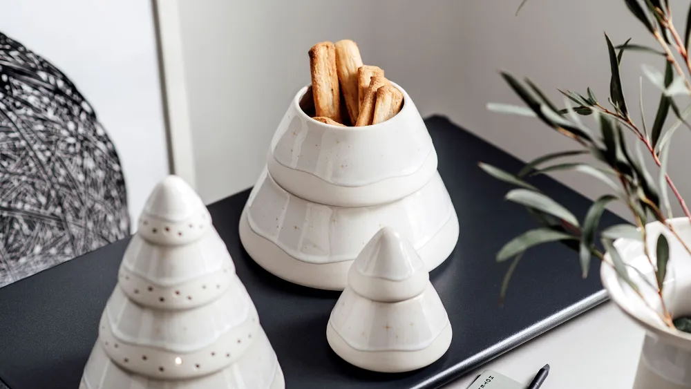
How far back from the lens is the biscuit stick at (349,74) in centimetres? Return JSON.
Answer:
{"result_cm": 85.6}
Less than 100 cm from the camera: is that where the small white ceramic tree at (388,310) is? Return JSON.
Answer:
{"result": true}
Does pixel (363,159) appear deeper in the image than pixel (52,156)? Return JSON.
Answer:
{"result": false}
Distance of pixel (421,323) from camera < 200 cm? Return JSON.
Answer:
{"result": true}
